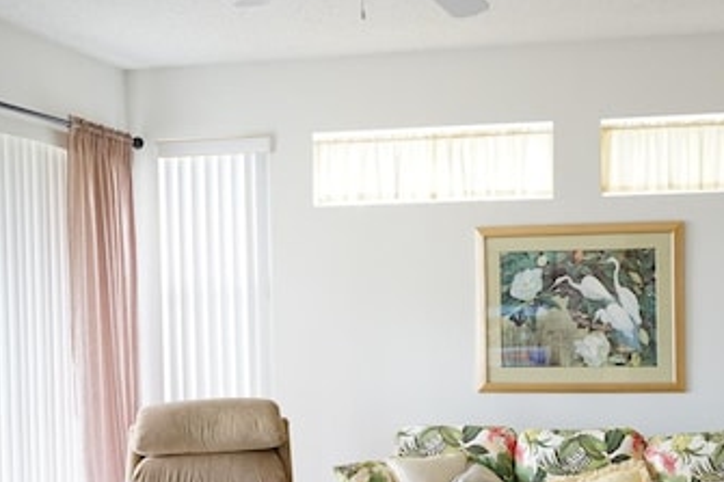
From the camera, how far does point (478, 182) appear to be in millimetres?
5643

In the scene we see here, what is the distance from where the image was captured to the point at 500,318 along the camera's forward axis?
18.0ft

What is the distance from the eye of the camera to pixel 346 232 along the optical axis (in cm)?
582

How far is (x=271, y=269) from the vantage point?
19.5 ft

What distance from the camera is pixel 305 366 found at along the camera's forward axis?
5.84 metres

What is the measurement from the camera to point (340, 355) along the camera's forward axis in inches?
227

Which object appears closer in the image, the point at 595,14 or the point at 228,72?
the point at 595,14

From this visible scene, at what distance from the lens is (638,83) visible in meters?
5.37

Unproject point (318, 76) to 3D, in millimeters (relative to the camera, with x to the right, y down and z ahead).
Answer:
(-226, -884, 5885)

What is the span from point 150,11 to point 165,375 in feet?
6.97

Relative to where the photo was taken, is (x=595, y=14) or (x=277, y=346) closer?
(x=595, y=14)

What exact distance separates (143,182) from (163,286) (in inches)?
23.4

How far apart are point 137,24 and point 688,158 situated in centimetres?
276

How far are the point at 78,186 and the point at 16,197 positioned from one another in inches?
14.8

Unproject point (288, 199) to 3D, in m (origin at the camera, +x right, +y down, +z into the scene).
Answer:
(-0.40, -0.22, 5.93)

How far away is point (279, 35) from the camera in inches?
212

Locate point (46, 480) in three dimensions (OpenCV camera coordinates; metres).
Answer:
(-1.54, 1.18, 5.30)

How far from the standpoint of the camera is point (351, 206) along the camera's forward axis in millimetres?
5835

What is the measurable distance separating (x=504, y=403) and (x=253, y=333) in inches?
57.8

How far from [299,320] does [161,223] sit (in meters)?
1.00
